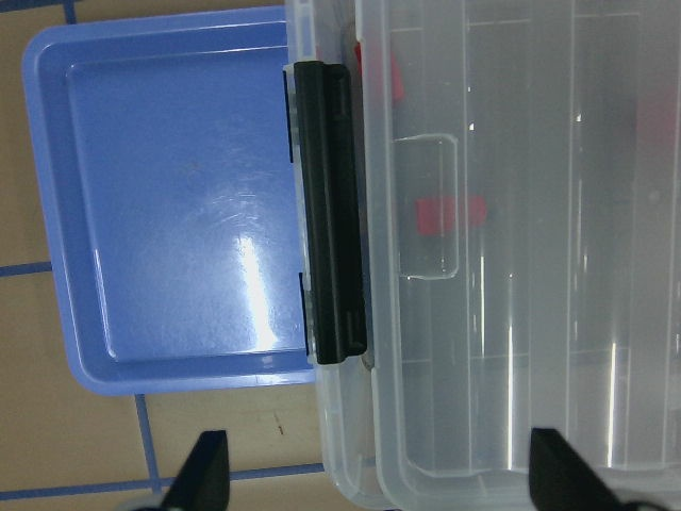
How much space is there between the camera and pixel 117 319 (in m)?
0.484

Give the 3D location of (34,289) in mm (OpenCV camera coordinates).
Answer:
(-305, 33, 483)

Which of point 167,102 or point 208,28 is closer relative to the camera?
point 208,28

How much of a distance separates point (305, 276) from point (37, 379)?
365 mm

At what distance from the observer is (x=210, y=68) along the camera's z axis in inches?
17.58

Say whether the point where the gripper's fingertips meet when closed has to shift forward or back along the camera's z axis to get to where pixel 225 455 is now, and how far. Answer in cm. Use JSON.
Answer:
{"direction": "back", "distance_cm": 2.0}

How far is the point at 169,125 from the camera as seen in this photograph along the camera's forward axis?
45.5 cm

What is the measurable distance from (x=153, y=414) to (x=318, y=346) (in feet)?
0.939

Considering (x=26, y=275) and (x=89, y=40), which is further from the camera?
(x=26, y=275)

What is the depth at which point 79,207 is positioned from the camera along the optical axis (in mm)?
462

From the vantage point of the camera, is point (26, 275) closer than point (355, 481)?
No

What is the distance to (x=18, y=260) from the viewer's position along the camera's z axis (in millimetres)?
479

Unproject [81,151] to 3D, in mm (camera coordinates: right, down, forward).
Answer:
(-247, -97, 460)

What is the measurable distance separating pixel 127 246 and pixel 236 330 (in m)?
0.132

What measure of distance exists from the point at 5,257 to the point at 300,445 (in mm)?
346

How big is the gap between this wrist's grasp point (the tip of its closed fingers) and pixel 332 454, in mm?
176

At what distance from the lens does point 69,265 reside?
455mm

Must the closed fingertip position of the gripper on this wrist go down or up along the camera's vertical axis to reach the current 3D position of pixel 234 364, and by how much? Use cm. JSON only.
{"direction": "down", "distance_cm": 4.8}

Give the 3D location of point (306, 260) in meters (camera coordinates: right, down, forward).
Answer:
(-0.023, 0.003, 0.299)

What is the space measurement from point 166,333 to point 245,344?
0.256ft

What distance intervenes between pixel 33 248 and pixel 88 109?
0.479 feet

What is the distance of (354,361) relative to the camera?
0.331m

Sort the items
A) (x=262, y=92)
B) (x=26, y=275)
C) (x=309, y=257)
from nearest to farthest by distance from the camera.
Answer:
(x=309, y=257), (x=262, y=92), (x=26, y=275)

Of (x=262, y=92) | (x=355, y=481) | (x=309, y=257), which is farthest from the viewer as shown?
(x=262, y=92)

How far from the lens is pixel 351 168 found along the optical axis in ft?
0.972

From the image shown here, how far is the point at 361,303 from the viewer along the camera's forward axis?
1.011ft

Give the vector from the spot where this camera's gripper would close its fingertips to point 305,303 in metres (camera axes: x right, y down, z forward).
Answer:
(-0.036, -0.028, 0.148)
